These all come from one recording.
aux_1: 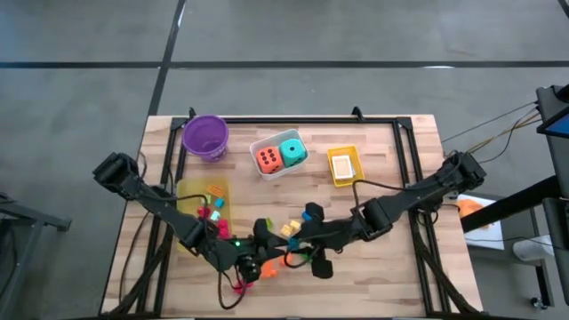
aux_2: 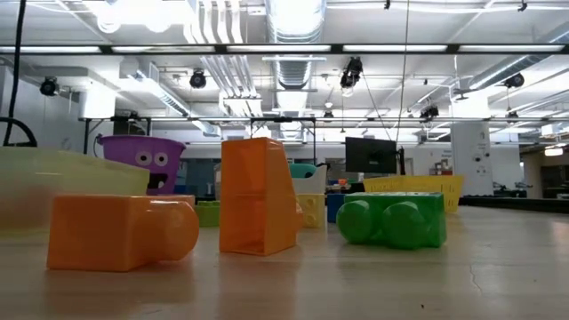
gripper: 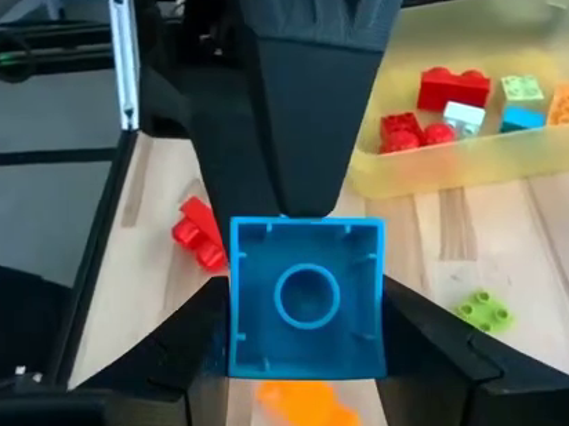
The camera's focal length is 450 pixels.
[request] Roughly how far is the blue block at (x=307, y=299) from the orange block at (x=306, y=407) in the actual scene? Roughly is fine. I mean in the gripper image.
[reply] It comes to 19 cm.
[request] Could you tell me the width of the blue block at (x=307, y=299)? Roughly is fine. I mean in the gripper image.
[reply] Around 3 cm across.
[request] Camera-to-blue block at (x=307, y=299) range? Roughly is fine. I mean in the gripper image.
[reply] Around 9 cm.
